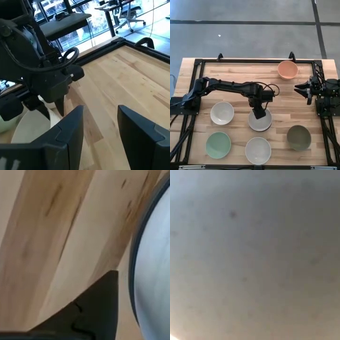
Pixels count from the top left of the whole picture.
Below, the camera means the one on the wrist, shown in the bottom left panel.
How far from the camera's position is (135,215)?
0.615 feet

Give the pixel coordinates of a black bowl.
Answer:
(138,239)

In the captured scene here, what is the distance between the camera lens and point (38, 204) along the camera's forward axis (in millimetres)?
187

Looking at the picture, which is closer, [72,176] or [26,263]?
[72,176]

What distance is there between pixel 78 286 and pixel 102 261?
0.095ft

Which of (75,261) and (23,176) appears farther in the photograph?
(75,261)

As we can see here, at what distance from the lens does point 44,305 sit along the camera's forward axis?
0.709 ft

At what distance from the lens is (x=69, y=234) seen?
0.637ft

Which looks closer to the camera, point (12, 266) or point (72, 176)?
point (72, 176)

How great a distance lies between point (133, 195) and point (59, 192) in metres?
0.054

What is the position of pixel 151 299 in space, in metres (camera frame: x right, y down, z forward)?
(0.024, 0.016, 0.088)

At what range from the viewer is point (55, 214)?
189 millimetres

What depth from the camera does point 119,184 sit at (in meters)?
0.180

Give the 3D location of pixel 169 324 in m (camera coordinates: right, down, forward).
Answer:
(0.027, 0.022, 0.078)

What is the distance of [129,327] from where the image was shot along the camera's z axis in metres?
0.223

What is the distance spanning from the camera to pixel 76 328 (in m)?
0.062

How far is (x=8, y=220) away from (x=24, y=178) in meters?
0.032

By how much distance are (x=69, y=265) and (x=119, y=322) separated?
2.68 inches
